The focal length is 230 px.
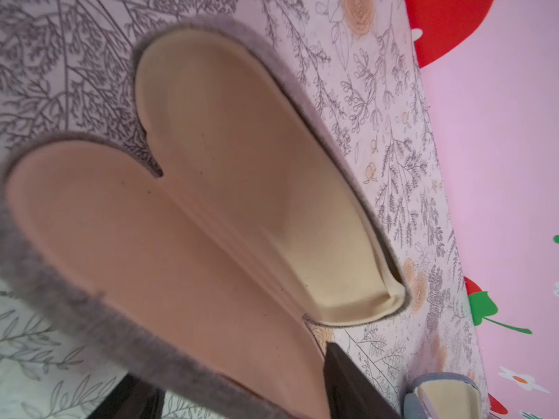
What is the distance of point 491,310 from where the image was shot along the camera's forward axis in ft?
1.32

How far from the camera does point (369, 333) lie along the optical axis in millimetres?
211

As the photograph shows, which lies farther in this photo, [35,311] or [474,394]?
[474,394]

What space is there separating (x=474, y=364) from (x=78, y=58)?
0.66m

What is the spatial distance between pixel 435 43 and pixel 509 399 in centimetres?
68.4

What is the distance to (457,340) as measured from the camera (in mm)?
388

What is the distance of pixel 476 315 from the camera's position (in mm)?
426

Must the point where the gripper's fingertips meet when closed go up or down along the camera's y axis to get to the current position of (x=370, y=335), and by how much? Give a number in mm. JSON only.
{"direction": "down", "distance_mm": 51}

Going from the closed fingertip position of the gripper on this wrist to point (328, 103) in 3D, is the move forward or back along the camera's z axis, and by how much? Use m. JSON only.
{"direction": "forward", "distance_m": 0.072}

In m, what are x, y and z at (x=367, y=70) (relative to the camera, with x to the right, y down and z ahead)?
(0.066, -0.099, 0.192)

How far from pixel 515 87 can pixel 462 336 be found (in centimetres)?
34.6

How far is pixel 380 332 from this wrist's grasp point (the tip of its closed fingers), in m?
0.18

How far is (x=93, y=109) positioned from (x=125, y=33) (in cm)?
3.1

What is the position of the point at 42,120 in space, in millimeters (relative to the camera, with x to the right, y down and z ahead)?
(-78, -27, 69)

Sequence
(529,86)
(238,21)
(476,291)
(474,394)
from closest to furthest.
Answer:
(238,21), (529,86), (474,394), (476,291)

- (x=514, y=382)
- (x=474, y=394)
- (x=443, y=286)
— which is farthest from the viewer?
(x=514, y=382)

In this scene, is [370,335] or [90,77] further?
[370,335]

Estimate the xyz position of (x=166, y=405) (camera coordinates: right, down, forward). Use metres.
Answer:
(-0.052, 0.084, 0.099)

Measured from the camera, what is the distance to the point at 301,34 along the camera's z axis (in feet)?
0.48

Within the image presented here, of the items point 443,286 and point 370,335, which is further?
point 443,286

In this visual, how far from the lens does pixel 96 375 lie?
81 mm

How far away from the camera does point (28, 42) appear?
0.220ft

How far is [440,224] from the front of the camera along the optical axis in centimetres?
30.8

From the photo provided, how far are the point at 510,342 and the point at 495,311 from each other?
77 millimetres

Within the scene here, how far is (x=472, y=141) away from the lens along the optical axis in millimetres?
272

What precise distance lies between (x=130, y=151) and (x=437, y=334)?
1.305 ft

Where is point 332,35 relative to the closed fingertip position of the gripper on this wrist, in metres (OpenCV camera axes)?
(0.045, -0.160, 0.070)
